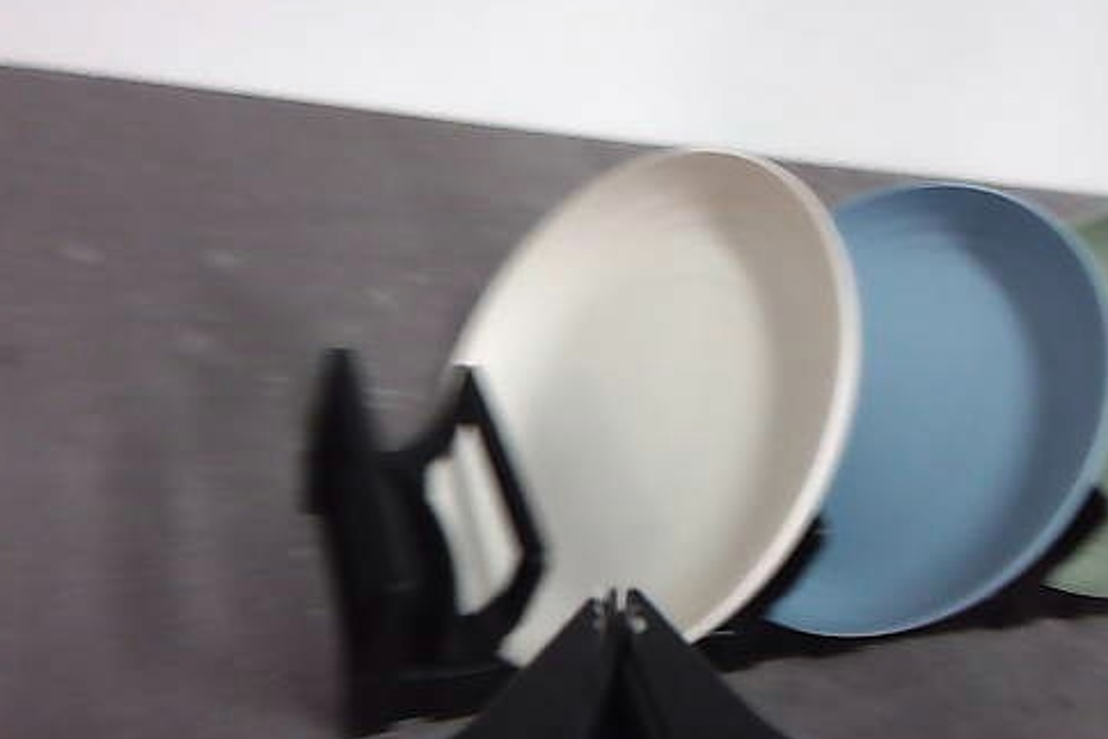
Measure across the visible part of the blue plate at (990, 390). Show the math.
Actual span ~ 18.1 cm
Edge pixels: (924, 623), (996, 192)
Span in pixels = sqrt((996 - 924)**2 + (623 - 192)**2) = 437 px
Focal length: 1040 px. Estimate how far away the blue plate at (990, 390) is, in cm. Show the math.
Distance = focal length * actual span / span in pixels = 1040 * 18.1 / 437 = 43.1 cm
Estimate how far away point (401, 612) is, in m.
0.327
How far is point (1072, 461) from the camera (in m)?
0.385
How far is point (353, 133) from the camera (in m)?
0.692
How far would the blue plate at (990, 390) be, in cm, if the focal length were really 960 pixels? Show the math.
Distance = focal length * actual span / span in pixels = 960 * 18.1 / 437 = 39.8 cm
